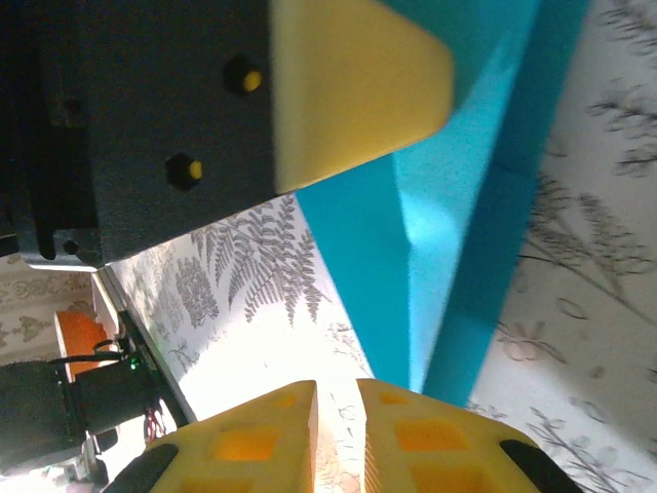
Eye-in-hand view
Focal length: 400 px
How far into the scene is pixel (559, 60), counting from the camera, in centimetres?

8

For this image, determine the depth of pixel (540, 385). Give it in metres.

0.10

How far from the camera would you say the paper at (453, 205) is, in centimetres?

11

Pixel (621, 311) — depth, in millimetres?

82

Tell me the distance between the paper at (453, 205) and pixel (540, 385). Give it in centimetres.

5

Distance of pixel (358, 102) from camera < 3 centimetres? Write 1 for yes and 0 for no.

0

